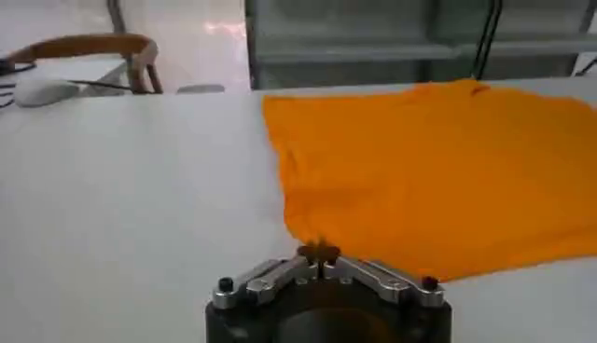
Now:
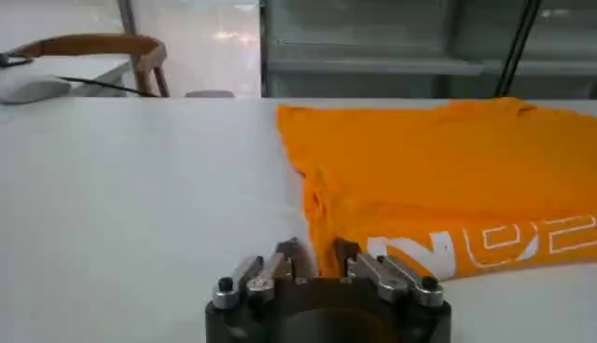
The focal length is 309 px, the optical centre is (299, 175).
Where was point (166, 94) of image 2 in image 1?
[159, 90]
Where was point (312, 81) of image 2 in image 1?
[299, 71]
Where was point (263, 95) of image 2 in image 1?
[252, 87]
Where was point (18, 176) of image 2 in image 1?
[54, 164]
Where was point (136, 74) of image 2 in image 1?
[129, 72]
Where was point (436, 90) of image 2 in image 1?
[417, 75]
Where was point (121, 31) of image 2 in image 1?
[111, 30]
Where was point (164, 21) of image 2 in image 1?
[153, 19]
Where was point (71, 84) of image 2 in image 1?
[79, 86]
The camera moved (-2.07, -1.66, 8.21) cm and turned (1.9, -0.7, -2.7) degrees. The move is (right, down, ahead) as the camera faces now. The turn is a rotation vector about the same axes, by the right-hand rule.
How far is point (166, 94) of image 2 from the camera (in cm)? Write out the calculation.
In image 1: (159, 90)
Lens distortion: small
Corrected for the turn = (159, 90) rotated by (-1.9, 0.7, 2.7) degrees = (169, 95)
Parallax in x = 169 − 166 = 3 px, too small to triangulate
Depth by eye ≈ 143.7 cm
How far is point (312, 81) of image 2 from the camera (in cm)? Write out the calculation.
In image 1: (299, 71)
Lens distortion: small
Corrected for the turn = (299, 71) rotated by (-1.9, 0.7, 2.7) degrees = (307, 82)
Parallax in x = 307 − 312 = -5 px, too small to triangulate
Depth by eye ≈ 156.9 cm
